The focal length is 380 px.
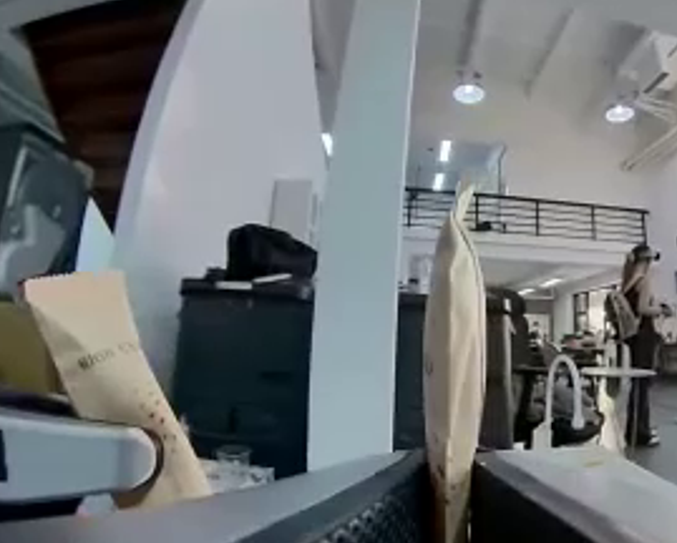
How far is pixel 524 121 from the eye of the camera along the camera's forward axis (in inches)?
250.35

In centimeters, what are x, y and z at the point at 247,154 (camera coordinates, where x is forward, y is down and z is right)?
(227.2, -68.2, -55.4)

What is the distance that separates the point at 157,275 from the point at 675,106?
25.225 ft

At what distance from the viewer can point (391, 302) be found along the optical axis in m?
0.97

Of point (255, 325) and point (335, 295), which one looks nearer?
point (335, 295)

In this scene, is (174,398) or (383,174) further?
(174,398)

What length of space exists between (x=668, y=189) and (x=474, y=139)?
13.218 feet

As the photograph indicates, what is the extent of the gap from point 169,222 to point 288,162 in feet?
5.30

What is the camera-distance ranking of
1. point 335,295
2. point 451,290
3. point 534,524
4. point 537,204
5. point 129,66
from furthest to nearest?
point 537,204 → point 129,66 → point 335,295 → point 451,290 → point 534,524

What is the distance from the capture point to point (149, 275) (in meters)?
1.48

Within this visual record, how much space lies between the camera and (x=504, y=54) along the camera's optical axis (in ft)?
17.91

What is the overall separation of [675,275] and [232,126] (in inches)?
281.03

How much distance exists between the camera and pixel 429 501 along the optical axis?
96 millimetres

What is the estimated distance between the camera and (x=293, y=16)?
2.63 m

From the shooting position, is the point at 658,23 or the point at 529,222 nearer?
the point at 658,23

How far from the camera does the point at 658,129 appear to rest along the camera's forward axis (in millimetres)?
5270

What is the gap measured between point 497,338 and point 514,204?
6.20 m

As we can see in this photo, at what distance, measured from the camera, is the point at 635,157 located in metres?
5.65

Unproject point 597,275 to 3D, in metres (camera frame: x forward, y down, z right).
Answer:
(6.195, 0.103, 4.973)

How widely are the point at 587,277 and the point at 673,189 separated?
247.8 centimetres

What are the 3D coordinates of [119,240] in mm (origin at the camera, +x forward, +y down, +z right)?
(1391, -109, -808)

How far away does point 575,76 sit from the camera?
530.4cm

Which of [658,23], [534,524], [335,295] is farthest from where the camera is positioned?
[658,23]
